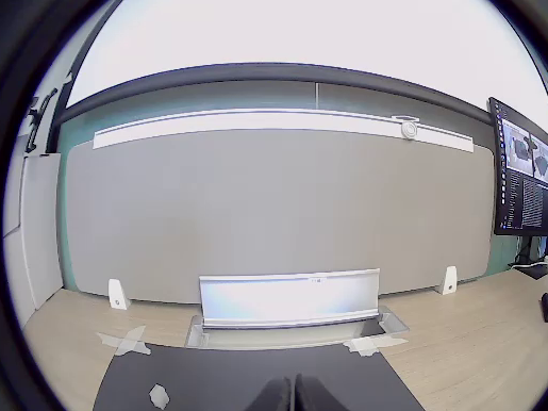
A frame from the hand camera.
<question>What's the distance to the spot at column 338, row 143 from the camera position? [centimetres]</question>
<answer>46.7 cm.</answer>
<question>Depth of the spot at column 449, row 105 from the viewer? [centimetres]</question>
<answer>46.8 cm.</answer>
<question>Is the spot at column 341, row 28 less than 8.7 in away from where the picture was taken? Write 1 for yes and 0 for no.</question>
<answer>0</answer>
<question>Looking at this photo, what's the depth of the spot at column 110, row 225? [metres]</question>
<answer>0.456 m.</answer>
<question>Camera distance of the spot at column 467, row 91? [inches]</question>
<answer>18.6 in.</answer>
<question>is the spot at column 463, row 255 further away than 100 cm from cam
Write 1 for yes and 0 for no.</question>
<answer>0</answer>
